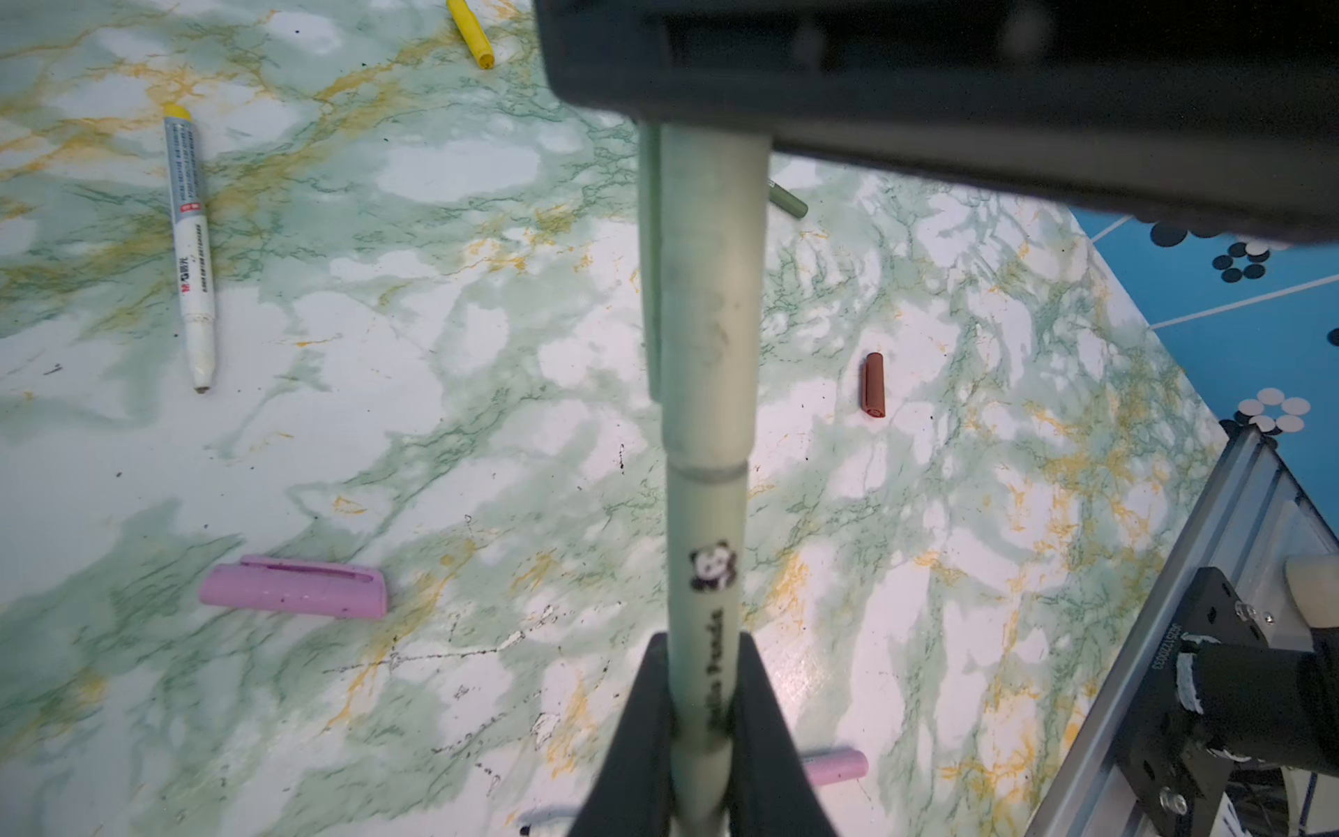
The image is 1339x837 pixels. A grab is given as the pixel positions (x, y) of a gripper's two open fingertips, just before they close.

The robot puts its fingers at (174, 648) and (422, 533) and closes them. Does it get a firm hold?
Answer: No

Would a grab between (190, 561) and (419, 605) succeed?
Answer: Yes

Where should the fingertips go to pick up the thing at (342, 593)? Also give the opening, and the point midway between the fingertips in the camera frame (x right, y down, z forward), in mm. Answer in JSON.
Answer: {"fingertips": [[181, 598], [415, 586]], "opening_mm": 72, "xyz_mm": [-151, 73, 180]}

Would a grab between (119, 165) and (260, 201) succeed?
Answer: Yes

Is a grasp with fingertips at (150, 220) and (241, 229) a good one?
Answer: Yes

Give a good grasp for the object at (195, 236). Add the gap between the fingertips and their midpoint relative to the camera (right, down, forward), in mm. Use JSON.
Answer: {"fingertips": [[144, 248], [245, 242]], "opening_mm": 32, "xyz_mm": [-218, -57, 203]}

